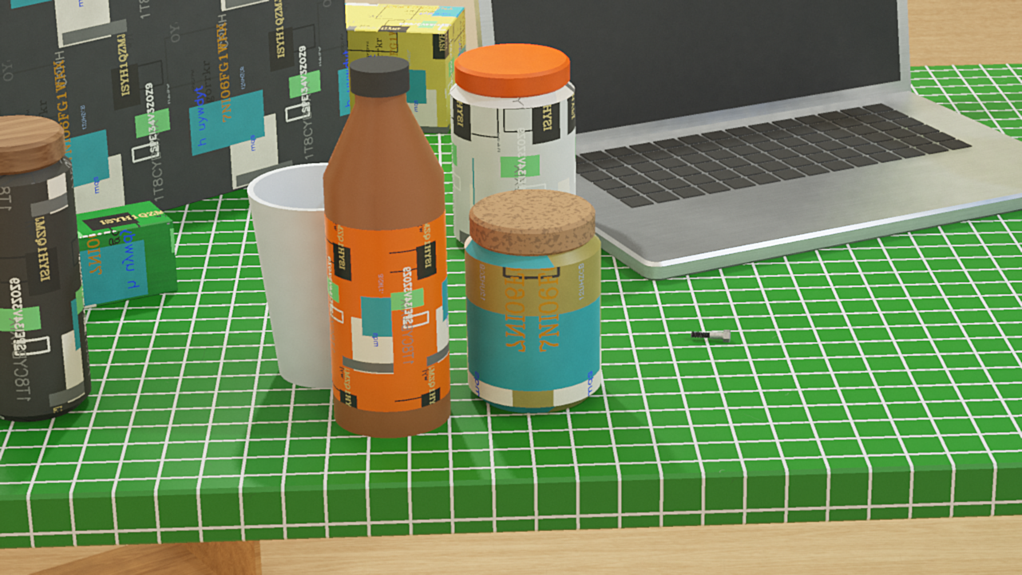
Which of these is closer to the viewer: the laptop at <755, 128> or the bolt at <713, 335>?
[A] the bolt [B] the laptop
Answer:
A
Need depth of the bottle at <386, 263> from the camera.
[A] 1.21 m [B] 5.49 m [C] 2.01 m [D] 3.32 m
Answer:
A
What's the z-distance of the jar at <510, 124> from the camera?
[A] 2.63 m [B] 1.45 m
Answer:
B
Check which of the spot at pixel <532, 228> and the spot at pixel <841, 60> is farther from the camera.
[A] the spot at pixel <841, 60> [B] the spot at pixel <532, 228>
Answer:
A
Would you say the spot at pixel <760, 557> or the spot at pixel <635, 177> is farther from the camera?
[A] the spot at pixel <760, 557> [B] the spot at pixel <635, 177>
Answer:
A
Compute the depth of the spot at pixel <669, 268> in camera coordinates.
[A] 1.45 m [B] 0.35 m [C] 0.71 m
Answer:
A
